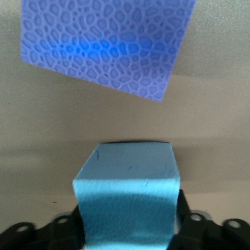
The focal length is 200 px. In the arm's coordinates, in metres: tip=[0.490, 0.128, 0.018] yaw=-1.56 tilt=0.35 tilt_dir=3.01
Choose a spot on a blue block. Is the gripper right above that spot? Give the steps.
Blue block: at (128, 200)
Going straight down, the gripper lands at: (135, 199)
Offset right in the picture ≈ 0.001 m
Offset up in the picture ≈ 0.034 m
Picture right, in the arm's axes = (cos(yaw), sin(yaw)) = (cos(-1.56), sin(-1.56)) = (0.011, -1.000)
Picture up, in the arm's axes = (-sin(yaw), cos(yaw)) = (1.000, 0.011)
Move = offset right × picture right + offset up × picture up = 0.001 × (0.011, -1.000) + 0.034 × (1.000, 0.011) = (0.034, -0.001) m
Target = tip + move = (0.490, 0.128) + (0.034, -0.001) = (0.524, 0.127) m
Length of the move = √(0.034² + (-0.001)²) = 0.034 m
Lined up (within 0.02 m)? 0.034 ≥ 0.02, so no
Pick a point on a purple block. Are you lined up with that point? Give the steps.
Purple block: at (106, 45)
Going straight down, the gripper lands at: (135, 199)
Offset right in the picture ≈ -0.003 m
Offset up in the picture ≈ 0.119 m
Picture right, in the arm's axes = (cos(yaw), sin(yaw)) = (cos(-1.56), sin(-1.56)) = (0.011, -1.000)
Picture up, in the arm's axes = (-sin(yaw), cos(yaw)) = (1.000, 0.011)
Move = offset right × picture right + offset up × picture up = -0.003 × (0.011, -1.000) + 0.119 × (1.000, 0.011) = (0.119, 0.004) m
Target = tip + move = (0.490, 0.128) + (0.119, 0.004) = (0.609, 0.132) m
Length of the move = √(0.119² + 0.004²) = 0.119 m
Lined up (within 0.02 m)? 0.119 ≥ 0.02, so no
